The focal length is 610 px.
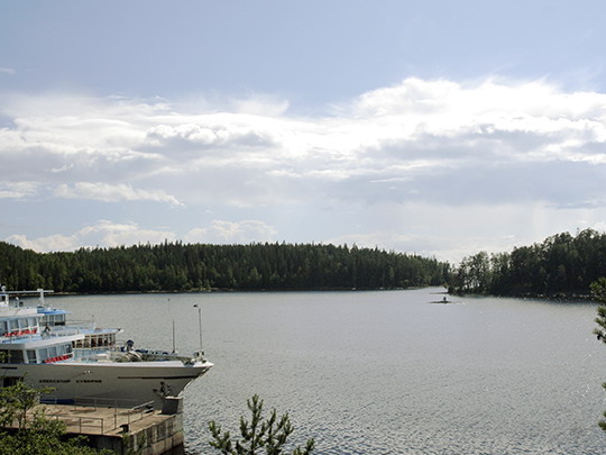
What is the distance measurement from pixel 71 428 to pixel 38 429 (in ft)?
47.7

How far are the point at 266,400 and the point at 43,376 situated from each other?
1636 centimetres

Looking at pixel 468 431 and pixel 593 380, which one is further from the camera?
pixel 593 380

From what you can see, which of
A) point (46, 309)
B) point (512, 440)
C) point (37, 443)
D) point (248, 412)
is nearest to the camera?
point (37, 443)

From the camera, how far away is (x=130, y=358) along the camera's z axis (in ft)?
150

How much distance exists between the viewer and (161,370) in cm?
4176

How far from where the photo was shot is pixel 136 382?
42139 mm

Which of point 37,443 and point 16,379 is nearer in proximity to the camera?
point 37,443

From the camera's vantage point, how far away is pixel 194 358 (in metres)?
43.0

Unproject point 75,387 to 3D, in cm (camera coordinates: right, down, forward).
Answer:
(-1575, 1103, 4266)

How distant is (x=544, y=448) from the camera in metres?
35.1

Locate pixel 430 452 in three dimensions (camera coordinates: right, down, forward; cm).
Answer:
(723, 1274, 3514)

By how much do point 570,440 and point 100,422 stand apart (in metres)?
27.2

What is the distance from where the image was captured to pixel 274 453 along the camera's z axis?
14609 millimetres

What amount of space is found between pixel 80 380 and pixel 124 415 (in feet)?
24.8

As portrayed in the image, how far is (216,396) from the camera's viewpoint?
49.3 meters

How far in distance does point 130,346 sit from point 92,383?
12.7 m

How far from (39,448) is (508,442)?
2780 cm

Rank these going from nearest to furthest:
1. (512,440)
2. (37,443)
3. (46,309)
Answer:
(37,443) < (512,440) < (46,309)

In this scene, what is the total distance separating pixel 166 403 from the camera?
37.7m

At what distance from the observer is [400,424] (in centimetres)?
4092

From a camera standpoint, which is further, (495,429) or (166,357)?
(166,357)

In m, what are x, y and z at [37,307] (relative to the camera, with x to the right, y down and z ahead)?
(-22.88, 6.85, 52.93)
